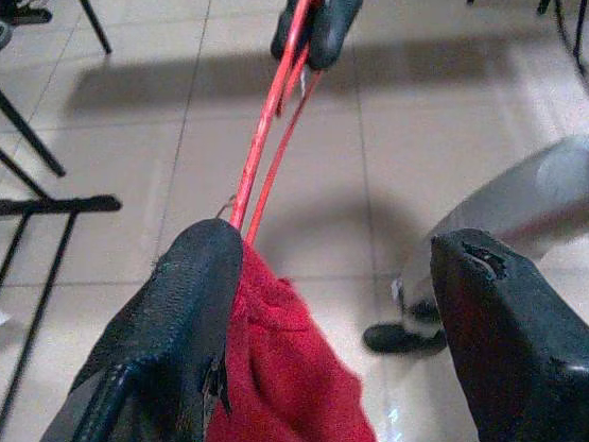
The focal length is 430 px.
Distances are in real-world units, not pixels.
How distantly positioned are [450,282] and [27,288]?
3.934 feet

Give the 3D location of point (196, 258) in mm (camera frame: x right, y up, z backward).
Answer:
(-18, -7, -78)

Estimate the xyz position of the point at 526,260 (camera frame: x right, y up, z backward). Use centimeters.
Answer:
(4.2, -0.7, -7.8)

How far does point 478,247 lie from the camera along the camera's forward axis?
3.31 inches

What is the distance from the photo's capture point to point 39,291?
3.450 ft

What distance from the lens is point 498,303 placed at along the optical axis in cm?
6.9

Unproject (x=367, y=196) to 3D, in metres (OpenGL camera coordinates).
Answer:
(0.195, 0.066, -1.144)

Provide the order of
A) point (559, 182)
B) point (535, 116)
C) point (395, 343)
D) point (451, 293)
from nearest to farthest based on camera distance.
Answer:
1. point (451, 293)
2. point (559, 182)
3. point (395, 343)
4. point (535, 116)

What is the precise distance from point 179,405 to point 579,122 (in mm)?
1448

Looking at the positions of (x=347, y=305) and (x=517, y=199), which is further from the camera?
(x=347, y=305)

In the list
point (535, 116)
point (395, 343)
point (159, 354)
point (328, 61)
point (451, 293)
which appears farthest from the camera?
point (535, 116)

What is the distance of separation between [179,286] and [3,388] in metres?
1.12

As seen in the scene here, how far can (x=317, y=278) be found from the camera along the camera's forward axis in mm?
1041

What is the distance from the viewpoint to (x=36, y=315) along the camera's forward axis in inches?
40.04

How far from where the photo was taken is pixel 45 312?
1027 mm

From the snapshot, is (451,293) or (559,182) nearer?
(451,293)

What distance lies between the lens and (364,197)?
1.14 m

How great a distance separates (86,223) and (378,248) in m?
0.77

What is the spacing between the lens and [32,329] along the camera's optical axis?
998mm

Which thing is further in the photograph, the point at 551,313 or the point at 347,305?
the point at 347,305

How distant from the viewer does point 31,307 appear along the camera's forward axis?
1032mm

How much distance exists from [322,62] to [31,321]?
1.07m
